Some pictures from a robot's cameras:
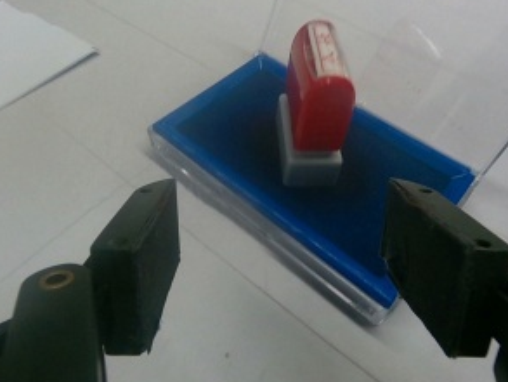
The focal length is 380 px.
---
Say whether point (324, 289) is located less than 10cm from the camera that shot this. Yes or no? No.
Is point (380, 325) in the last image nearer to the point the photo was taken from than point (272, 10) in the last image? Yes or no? Yes.
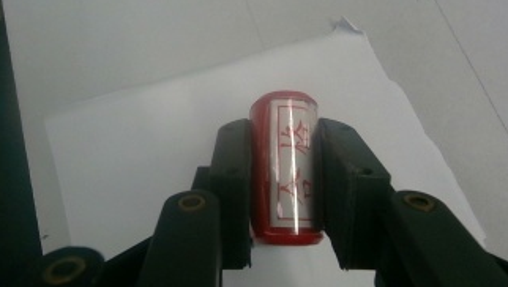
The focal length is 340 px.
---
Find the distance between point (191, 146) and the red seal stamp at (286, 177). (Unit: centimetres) 6.1cm.
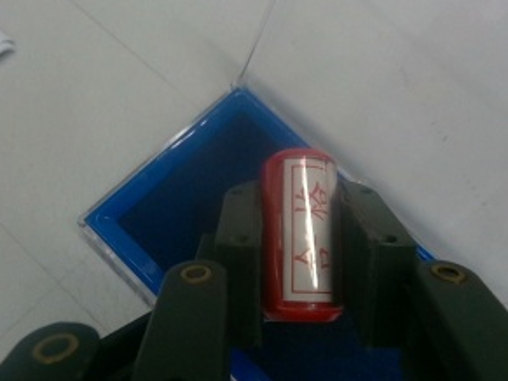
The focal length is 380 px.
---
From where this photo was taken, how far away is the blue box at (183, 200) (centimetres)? 14.6cm.
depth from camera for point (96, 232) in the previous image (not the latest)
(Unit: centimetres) 13.1cm.
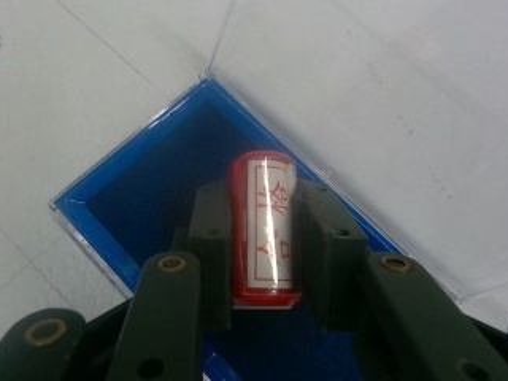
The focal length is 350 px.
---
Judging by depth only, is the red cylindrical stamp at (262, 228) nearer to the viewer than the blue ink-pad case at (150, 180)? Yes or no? Yes.
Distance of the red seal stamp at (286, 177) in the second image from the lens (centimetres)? 9.0cm.
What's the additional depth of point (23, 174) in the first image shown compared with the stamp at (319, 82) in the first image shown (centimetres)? 5.0cm.
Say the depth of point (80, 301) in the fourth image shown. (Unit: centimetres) 13.3cm.
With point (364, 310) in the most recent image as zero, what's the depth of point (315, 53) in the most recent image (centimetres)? 10.6cm.
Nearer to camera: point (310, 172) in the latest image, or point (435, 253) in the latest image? Point (310, 172) in the latest image.
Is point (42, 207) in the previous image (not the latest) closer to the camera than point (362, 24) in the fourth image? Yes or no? Yes.
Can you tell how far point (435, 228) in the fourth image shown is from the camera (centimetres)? 16.2cm.
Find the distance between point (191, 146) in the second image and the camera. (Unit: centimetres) 14.0cm.
